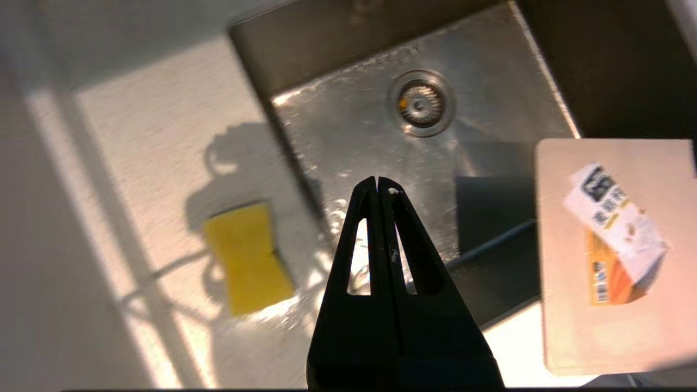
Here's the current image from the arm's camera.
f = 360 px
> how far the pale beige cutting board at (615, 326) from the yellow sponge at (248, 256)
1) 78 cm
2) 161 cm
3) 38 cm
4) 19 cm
3
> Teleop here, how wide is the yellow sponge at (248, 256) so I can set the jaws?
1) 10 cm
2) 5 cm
2
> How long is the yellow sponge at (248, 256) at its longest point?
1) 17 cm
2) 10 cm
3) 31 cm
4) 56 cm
2
